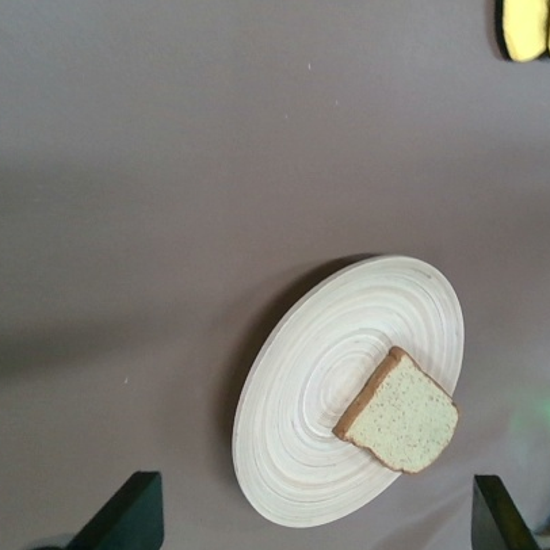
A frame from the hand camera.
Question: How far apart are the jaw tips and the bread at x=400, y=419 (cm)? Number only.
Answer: 42.9

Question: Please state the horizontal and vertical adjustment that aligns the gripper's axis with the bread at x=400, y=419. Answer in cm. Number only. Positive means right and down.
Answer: [6.2, 12.1]

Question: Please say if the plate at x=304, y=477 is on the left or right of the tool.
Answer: left

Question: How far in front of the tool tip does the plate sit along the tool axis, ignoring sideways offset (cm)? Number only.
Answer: 36.1

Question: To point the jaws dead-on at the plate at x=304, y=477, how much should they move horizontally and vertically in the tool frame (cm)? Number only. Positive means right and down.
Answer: [-4.0, 16.7]

